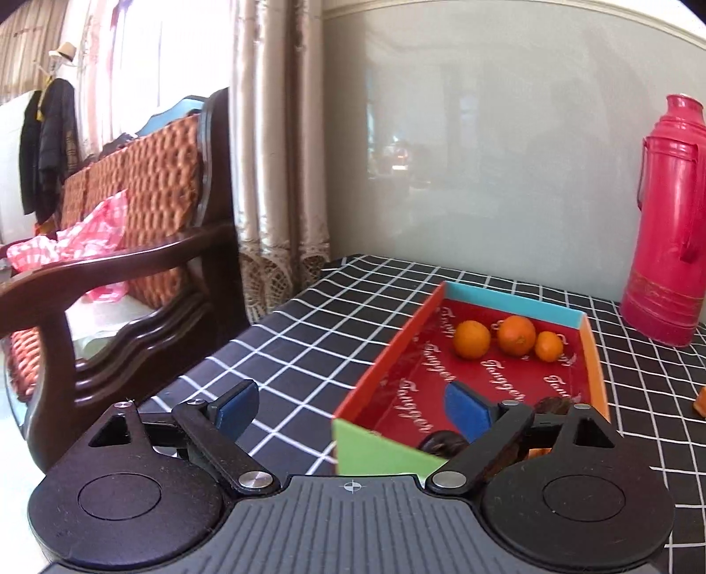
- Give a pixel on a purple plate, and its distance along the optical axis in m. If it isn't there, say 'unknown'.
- unknown
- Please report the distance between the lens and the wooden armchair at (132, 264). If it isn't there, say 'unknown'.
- 0.459 m
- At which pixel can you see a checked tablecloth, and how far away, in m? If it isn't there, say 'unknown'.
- (282, 345), 0.347 m
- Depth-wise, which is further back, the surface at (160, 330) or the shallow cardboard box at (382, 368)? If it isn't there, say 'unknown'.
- The surface at (160, 330)
